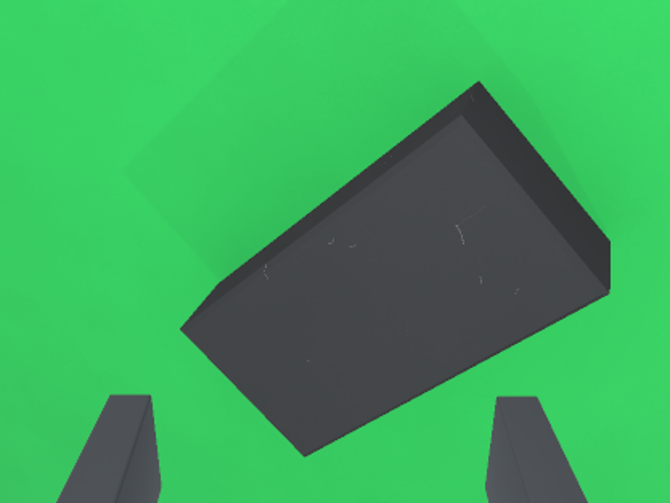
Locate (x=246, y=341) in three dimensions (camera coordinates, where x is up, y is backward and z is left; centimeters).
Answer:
(-2.3, -19.8, 2.2)

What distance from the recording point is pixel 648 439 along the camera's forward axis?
207mm

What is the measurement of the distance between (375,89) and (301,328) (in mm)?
60

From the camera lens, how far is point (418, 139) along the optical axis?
16.9cm

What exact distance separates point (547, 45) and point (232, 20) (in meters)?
0.073

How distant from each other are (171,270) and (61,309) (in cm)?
4.7

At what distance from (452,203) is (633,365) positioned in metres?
0.073

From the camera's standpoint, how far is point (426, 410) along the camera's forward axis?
0.739 ft

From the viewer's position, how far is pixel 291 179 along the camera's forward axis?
20.2cm

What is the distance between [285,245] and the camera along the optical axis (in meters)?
0.187

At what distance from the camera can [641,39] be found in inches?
6.35

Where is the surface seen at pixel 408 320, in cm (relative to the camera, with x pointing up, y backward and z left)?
(-1.6, -18.0, -1.7)

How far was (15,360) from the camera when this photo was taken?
0.885ft

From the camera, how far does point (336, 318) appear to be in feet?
0.610
